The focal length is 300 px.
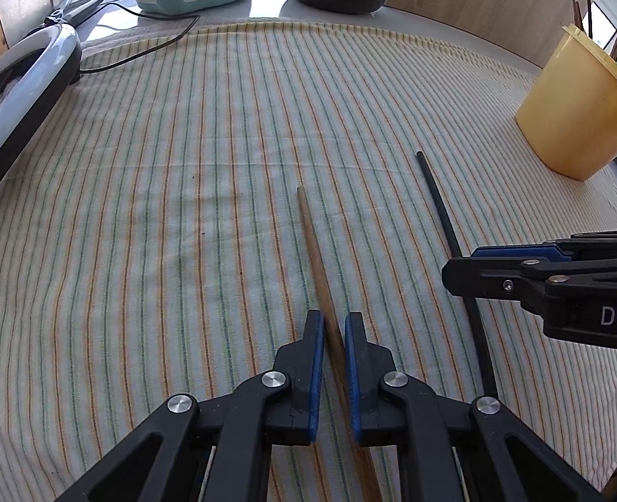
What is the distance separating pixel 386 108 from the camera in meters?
0.211

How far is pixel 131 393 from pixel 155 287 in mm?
48

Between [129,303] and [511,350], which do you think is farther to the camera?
[511,350]

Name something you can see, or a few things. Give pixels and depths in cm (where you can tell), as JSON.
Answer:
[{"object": "ring light", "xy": [6, 104]}, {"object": "brown wooden chopstick", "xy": [313, 249], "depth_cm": 14.5}, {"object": "yellow utensil bucket", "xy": [575, 117], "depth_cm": 17.7}, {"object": "black chopstick", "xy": [447, 225], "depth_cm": 16.4}, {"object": "striped tablecloth", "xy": [183, 179], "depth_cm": 14.9}]

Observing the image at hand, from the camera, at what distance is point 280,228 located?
14.7cm

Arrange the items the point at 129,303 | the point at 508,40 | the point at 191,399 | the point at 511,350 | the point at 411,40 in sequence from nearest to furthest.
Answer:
the point at 191,399 → the point at 129,303 → the point at 511,350 → the point at 411,40 → the point at 508,40

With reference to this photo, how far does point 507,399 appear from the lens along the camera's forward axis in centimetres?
12.4

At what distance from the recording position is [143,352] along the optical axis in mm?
108

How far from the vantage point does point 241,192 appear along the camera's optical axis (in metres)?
0.153

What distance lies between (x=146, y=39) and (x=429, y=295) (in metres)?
0.313

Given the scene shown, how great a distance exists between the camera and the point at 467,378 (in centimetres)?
12.7

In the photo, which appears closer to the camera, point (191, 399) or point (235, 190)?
point (191, 399)

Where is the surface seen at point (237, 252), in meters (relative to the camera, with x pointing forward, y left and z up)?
(0.138, 0.033, -0.001)

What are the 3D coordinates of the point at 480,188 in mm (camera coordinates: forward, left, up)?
(191, -125, 46)

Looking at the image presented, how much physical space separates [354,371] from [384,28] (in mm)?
420

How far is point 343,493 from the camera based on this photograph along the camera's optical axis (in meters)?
0.096

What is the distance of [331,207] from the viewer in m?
0.158

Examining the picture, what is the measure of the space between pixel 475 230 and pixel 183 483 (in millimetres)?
194
